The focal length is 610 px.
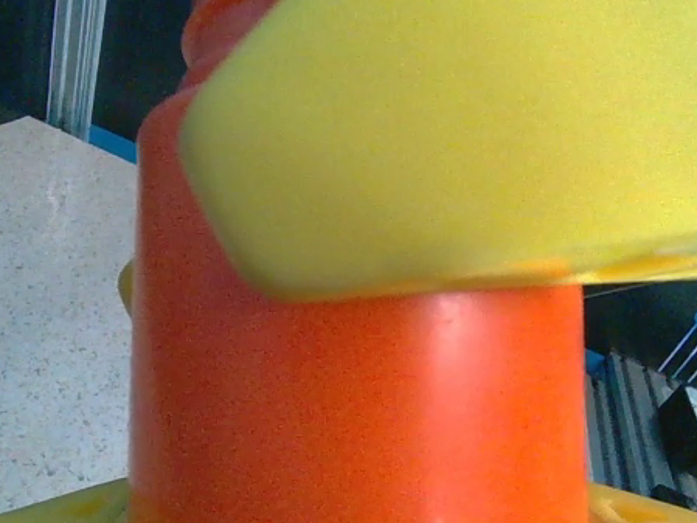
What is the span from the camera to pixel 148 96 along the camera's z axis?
742 millimetres

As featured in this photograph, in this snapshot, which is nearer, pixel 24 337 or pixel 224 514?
pixel 224 514

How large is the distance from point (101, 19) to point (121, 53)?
4.1 cm

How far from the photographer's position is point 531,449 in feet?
0.204

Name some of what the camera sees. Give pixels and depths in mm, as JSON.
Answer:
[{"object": "bottle", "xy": [348, 432], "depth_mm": 57}]

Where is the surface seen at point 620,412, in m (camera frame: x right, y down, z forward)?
(0.285, 0.158, 0.625)

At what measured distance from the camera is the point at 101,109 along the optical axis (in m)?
0.766

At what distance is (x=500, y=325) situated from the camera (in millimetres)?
61

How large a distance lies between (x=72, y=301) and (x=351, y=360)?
1.577ft

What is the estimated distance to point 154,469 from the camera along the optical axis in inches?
2.58

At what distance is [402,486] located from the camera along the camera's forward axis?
0.188 feet

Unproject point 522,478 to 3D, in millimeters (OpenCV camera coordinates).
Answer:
(18, 22, 61)

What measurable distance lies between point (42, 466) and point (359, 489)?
367mm

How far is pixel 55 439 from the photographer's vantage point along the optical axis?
0.374m

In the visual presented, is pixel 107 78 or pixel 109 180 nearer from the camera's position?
pixel 109 180

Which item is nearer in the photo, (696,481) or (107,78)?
(696,481)

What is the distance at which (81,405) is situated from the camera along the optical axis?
1.319 ft

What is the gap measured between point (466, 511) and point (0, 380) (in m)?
0.421
